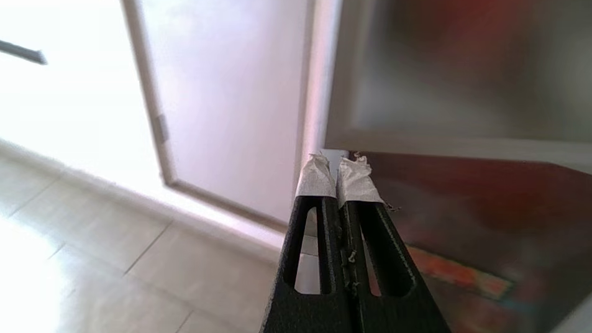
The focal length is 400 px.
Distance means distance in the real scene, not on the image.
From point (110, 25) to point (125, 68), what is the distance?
12.5 centimetres

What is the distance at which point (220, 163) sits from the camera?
131.0 centimetres

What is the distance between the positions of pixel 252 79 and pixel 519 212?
691 millimetres

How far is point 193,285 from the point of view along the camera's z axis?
4.532 ft

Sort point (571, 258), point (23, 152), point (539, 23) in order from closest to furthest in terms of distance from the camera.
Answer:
point (539, 23)
point (571, 258)
point (23, 152)

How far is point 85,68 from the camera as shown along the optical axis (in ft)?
4.166

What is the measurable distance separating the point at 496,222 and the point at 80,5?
1172mm

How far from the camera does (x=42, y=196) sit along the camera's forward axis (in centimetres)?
164.1

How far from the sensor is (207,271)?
142.0 centimetres

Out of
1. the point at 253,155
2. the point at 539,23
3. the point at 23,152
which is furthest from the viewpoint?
the point at 23,152

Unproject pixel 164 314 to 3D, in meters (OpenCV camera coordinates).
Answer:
(-0.439, 0.490, 1.302)

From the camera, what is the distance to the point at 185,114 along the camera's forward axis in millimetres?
1242

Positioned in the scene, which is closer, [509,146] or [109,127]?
[509,146]

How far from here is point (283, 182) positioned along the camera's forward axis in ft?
4.051

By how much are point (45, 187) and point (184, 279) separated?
0.784 m

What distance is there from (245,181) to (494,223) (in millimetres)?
788

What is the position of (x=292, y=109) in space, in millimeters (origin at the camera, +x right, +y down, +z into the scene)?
(-11, -149, 1054)

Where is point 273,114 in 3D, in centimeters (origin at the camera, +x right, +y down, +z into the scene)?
(-6.3, -14.1, 109.1)

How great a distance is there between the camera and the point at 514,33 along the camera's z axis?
41.0cm

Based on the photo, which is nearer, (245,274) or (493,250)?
(493,250)

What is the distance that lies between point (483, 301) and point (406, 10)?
72.7 centimetres

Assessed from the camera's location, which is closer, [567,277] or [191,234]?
[567,277]

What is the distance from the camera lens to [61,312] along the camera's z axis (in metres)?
1.291
